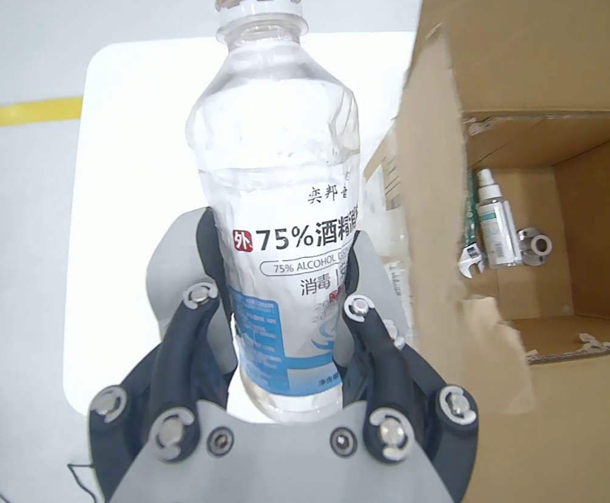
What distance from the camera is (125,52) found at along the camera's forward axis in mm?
436

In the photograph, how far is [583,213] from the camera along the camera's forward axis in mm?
389

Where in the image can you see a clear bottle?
(278, 201)

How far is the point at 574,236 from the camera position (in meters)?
0.407

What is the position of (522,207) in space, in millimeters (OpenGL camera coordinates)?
(321, 65, -430)

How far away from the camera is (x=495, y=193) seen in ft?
1.322

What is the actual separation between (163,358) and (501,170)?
0.515 metres

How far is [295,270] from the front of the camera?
10.0cm

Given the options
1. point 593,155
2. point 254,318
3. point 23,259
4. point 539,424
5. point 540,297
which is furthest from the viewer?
point 23,259

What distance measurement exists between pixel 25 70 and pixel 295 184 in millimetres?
1699

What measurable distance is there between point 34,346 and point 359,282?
1396 millimetres

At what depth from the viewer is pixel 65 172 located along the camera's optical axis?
3.373ft

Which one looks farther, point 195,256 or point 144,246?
point 144,246

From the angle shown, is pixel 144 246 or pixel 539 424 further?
pixel 144 246

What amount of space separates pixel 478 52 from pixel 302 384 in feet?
0.952

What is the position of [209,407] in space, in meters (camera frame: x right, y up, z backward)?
(-0.021, -0.034, -0.062)

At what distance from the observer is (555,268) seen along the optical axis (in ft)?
1.388

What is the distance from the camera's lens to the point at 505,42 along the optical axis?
227mm
